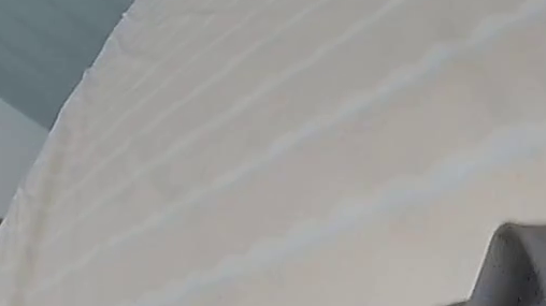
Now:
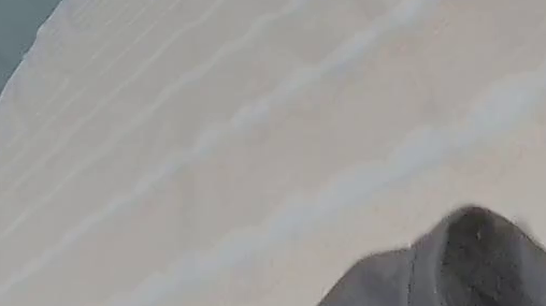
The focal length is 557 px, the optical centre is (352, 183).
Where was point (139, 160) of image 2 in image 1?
[377, 62]
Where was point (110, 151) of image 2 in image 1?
[320, 63]
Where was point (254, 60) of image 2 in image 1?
out of view
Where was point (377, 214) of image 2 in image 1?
out of view
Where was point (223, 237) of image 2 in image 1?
out of view
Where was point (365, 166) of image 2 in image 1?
out of view
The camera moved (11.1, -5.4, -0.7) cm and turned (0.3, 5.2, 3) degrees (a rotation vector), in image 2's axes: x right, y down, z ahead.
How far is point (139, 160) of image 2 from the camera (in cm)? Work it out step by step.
Match in image 1: (377, 62)
Lens distortion: too large to triangulate
Estimated depth ≈ 32.6 cm
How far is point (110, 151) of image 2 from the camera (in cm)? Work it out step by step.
Match in image 1: (320, 63)
Lens distortion: too large to triangulate
Estimated depth ≈ 37.3 cm
